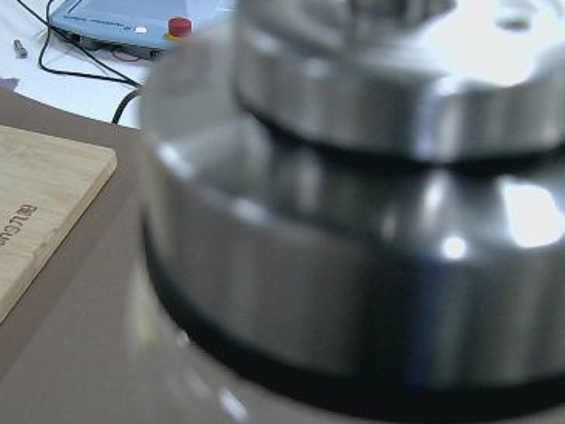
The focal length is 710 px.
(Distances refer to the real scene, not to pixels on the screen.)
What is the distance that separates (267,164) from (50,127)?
0.27 meters

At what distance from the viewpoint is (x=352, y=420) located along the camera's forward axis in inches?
11.87

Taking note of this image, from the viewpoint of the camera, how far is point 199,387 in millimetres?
324

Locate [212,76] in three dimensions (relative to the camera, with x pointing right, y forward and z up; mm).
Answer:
(-40, 415, 78)

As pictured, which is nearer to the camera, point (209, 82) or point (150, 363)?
point (150, 363)

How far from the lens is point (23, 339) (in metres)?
0.39

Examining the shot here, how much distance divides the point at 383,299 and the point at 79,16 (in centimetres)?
73.2

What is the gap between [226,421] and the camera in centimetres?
30.4

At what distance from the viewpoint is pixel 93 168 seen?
49.4 centimetres

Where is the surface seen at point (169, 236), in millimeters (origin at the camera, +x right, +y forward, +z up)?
(-55, 348, -12)

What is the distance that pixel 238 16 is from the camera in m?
0.41

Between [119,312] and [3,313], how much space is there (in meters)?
0.06

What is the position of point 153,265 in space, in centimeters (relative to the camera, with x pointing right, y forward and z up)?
(-6.6, 36.5, -2.8)

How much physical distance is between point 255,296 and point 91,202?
0.687ft

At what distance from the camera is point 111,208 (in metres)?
0.49

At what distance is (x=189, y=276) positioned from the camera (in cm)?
34.1

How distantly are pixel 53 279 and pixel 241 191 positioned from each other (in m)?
0.16

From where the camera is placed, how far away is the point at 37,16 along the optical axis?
36.15 inches

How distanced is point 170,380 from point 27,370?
3.22 inches
